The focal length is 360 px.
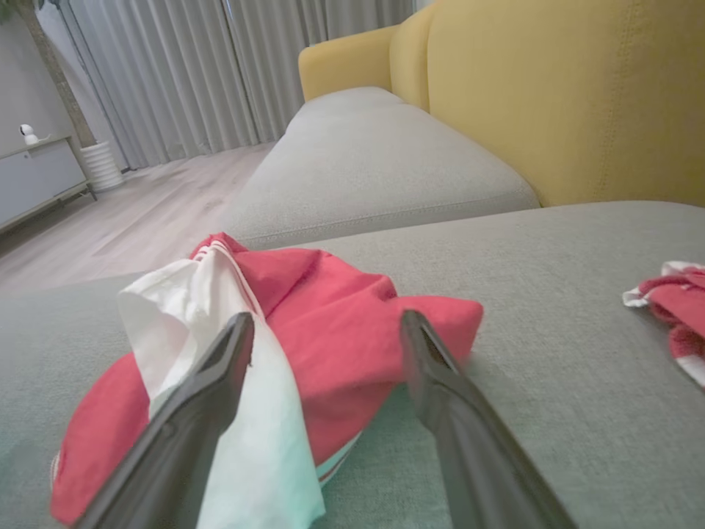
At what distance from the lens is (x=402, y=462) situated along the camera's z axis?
166 mm

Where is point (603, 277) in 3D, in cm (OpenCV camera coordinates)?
(18.0, 1.0, 27.3)

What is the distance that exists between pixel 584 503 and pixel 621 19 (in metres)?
0.51

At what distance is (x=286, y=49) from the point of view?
125.88 inches

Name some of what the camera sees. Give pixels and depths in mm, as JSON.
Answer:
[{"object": "yellow backrest", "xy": [584, 95], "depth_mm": 497}]

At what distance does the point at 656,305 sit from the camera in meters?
0.22

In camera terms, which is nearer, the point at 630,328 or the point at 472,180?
the point at 630,328

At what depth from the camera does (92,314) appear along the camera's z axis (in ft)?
1.08

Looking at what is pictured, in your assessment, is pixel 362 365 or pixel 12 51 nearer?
pixel 362 365

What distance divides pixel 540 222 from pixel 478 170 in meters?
0.27

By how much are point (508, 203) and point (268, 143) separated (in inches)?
126.28

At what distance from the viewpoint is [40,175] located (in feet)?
7.13

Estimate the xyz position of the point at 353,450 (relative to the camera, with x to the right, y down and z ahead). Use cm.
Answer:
(0.1, 9.2, 17.3)

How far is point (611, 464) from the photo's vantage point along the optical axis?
0.16 meters

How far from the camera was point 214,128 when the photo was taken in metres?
3.47

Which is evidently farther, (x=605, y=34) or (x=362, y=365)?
(x=605, y=34)

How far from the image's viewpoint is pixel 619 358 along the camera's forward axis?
20.4 centimetres

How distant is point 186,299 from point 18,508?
157mm
